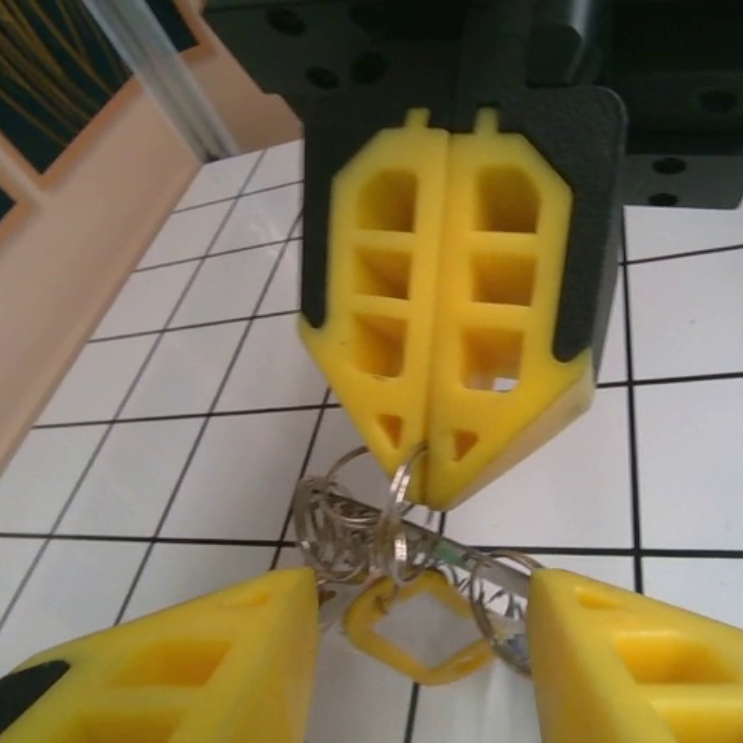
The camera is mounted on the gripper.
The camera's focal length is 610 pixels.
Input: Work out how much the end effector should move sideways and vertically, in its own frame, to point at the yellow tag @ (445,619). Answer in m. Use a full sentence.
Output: To center the yellow tag @ (445,619) on the tool axis, the gripper moves 0.013 m right and 0.167 m down.
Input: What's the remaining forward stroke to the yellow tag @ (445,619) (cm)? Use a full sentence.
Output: The gripper's remaining advance to be level with the yellow tag @ (445,619) is 14.5 cm.
